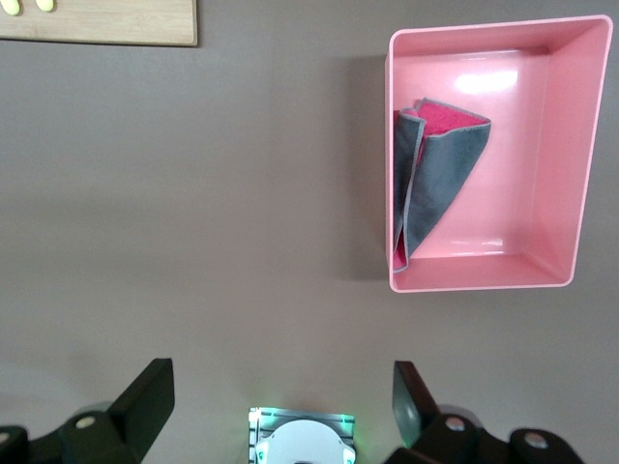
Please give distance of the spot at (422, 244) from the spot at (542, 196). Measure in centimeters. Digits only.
17.6
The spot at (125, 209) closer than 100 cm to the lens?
Yes
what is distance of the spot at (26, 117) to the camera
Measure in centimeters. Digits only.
55.5
